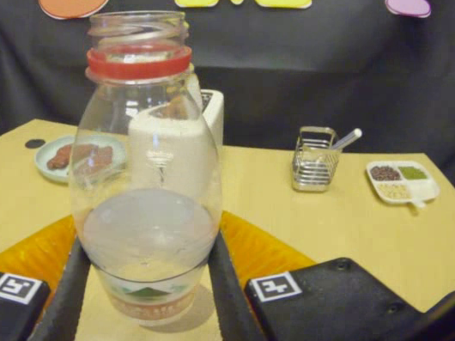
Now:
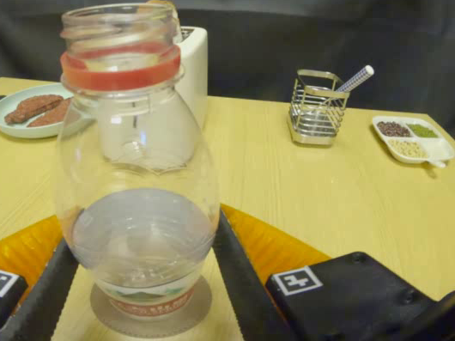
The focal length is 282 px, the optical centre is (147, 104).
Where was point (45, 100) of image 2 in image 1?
[85, 149]
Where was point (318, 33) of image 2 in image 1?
[325, 85]
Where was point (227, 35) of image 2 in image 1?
[242, 93]
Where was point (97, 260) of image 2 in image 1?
moved
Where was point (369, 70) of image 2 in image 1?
[358, 132]
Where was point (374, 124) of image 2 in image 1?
[368, 170]
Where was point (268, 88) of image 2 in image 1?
[278, 136]
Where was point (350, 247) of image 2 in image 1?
hidden
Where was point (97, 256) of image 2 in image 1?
moved
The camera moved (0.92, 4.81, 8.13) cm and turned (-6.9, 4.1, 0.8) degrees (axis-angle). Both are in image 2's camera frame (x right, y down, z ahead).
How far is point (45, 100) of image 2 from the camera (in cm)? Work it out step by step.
Same point in image 1: (85, 149)
Lens distortion: too large to triangulate
Depth ≈ 50.8 cm
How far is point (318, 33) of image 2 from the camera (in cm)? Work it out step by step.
Same point in image 1: (325, 85)
Lens distortion: too large to triangulate
Depth ≈ 51.4 cm
